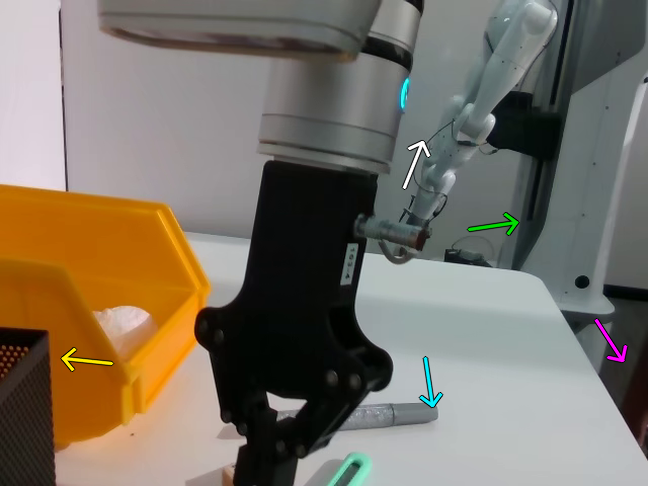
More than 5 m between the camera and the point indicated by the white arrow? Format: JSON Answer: {"value": false}
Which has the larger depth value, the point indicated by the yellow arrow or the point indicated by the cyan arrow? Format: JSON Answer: {"value": "point indicated by the cyan arrow"}
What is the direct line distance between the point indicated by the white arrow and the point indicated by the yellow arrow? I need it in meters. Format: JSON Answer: {"value_m": 1.97}
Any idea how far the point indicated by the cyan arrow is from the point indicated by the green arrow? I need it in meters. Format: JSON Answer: {"value_m": 1.70}
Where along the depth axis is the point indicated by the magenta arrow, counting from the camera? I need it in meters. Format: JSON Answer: {"value_m": 2.22}
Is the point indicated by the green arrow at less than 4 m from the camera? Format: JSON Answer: {"value": true}
